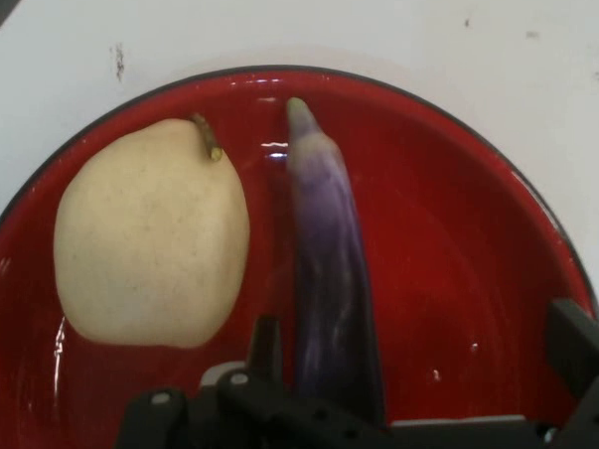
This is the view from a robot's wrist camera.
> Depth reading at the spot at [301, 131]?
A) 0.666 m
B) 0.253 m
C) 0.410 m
B
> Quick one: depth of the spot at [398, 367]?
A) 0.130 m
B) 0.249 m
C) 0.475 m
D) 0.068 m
B
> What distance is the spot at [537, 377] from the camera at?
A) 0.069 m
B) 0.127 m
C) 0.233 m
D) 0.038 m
C
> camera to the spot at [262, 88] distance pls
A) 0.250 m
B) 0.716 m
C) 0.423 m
A
